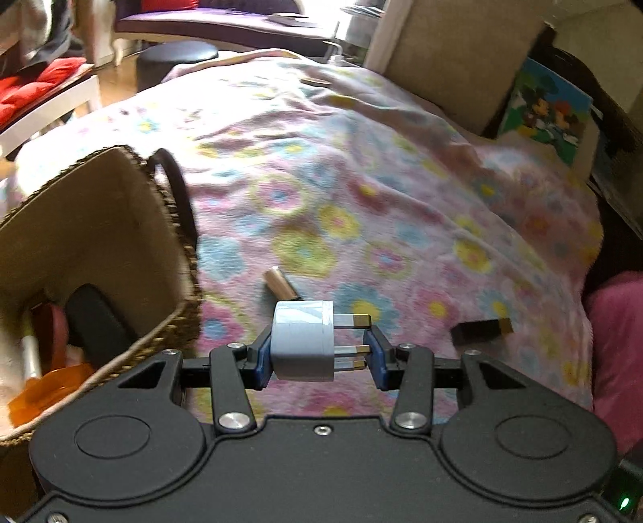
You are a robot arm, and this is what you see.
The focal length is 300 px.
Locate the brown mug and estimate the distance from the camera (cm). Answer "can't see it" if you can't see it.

can't see it

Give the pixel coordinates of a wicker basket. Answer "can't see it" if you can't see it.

(177, 224)

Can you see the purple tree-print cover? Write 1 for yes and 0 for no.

0

